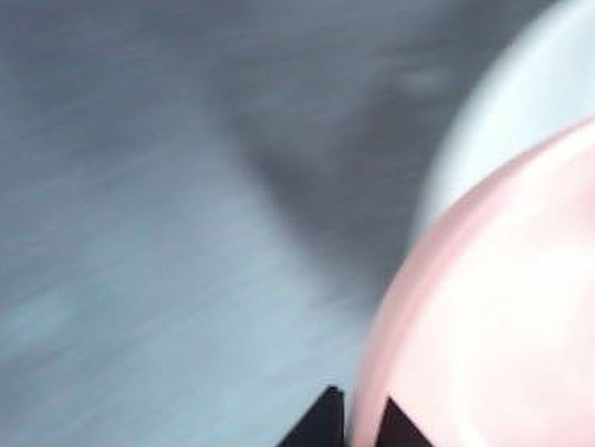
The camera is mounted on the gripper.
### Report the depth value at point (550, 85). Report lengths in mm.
About 212 mm.

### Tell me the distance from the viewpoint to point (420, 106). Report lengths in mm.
About 221 mm.

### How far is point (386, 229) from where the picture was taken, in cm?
About 22.2 cm.

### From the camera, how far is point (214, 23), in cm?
About 21.4 cm.

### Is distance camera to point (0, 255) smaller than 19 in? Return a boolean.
True

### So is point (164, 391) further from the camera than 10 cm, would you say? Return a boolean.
True

